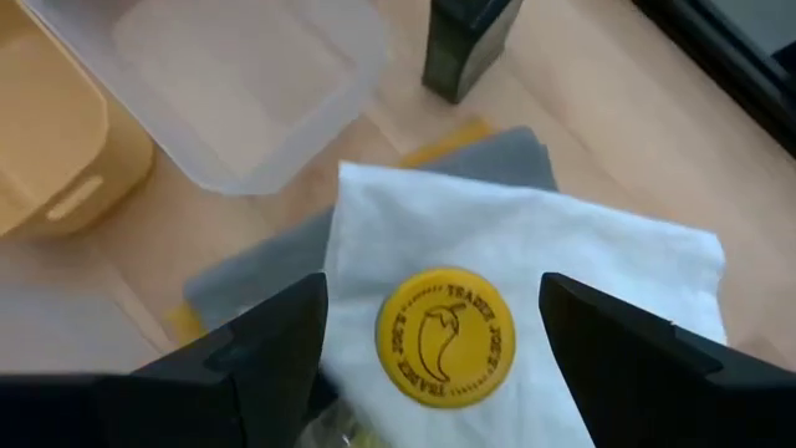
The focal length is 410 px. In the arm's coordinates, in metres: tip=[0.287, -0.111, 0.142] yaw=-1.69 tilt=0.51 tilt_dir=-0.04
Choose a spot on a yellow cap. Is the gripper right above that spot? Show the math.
Yellow cap: at (447, 336)
Going straight down, the gripper lands at: (431, 292)
Gap right in the picture: about 0.005 m
Gap up in the picture: about -0.014 m
Picture right, in the arm's axes = (cos(yaw), sin(yaw)) = (cos(-1.69), sin(-1.69)) = (-0.119, -0.993)
Picture up, in the arm's axes = (-sin(yaw), cos(yaw)) = (0.993, -0.119)
Move = gap right * picture right + gap up * picture up = 0.005 * (-0.119, -0.993) + (-0.014) * (0.993, -0.119) = (-0.014, -0.003) m
Goal = tip + move = (0.287, -0.111) + (-0.014, -0.003) = (0.273, -0.114) m
Length of the move = sqrt((-0.014)^2 + (-0.003)^2) = 0.014 m
Lined up (within 0.02 m)? 0.014 < 0.02, so yes
